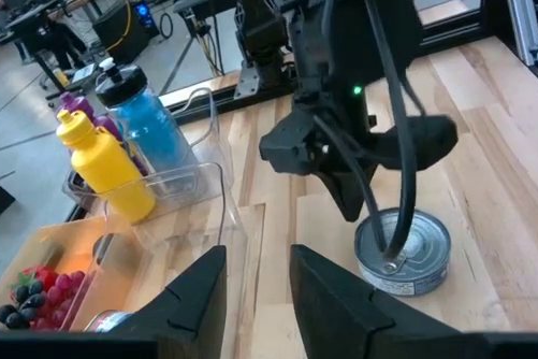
Measured from the fingertips in the gripper frame, the can seen at (408, 275) lies 15 centimeters right, 12 centimeters down and 17 centimeters forward.
